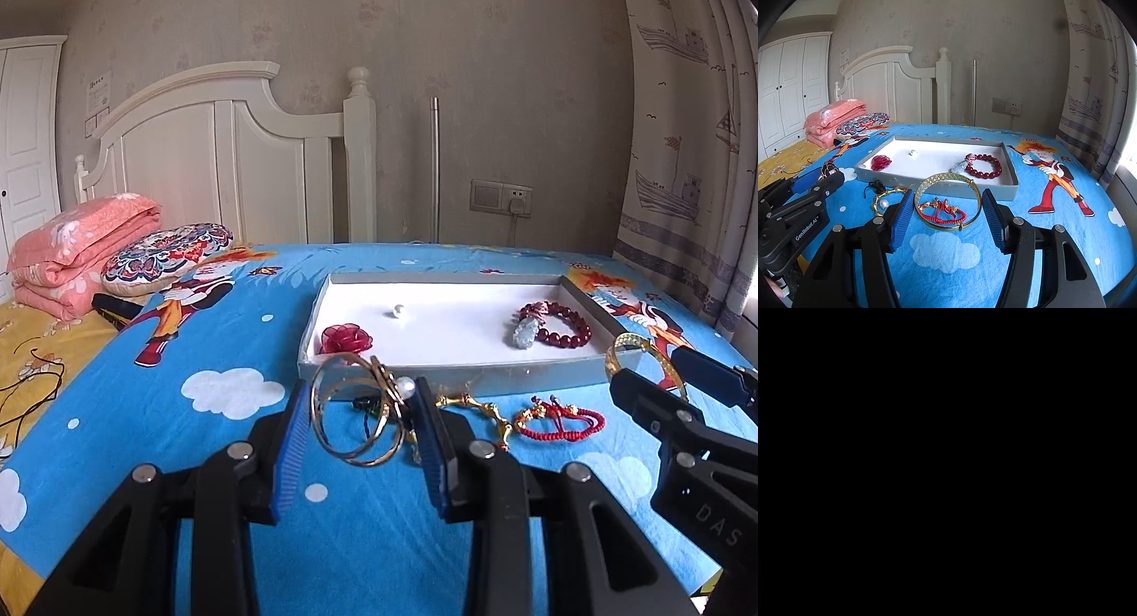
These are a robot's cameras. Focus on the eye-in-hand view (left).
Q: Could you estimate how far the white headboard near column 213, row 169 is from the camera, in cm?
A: about 92.2 cm
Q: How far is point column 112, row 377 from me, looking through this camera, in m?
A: about 0.232 m
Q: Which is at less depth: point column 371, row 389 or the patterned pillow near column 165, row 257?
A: point column 371, row 389
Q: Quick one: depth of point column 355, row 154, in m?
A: about 0.802 m
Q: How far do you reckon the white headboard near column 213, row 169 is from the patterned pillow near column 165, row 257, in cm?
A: about 46.8 cm
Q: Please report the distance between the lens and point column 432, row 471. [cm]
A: about 7.6 cm
